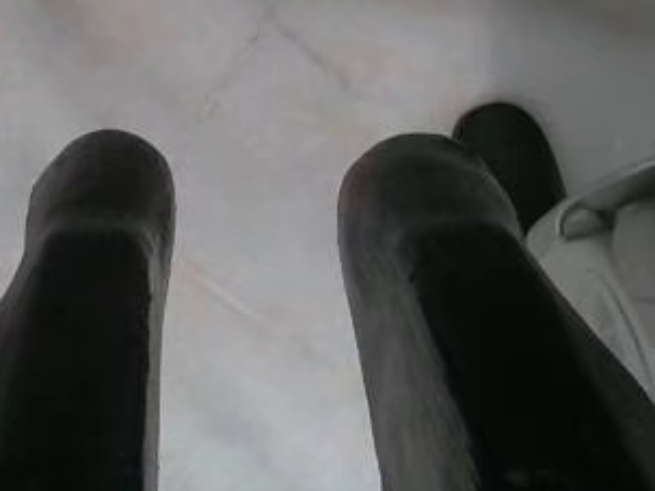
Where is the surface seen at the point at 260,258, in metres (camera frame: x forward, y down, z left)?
(0.664, 0.009, 0.051)

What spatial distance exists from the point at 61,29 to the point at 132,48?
2.27 inches

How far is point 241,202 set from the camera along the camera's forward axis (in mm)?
655

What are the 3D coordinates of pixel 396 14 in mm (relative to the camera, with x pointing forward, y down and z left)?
(628, -164, -49)

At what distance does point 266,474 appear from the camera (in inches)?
27.49

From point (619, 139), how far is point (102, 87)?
1.215 ft

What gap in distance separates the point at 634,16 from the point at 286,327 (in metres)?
0.329

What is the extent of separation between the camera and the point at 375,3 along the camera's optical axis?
0.627 m

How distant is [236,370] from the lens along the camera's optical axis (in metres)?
0.683

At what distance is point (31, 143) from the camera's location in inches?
25.62

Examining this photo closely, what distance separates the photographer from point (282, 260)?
664 mm

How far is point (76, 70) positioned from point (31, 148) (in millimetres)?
70

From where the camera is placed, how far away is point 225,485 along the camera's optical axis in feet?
2.298

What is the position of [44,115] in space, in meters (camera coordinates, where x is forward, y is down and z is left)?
(0.646, -0.097, 0.215)

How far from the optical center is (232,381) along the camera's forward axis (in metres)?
0.685

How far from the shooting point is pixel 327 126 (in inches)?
25.33

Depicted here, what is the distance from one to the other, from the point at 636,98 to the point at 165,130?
1.089 ft
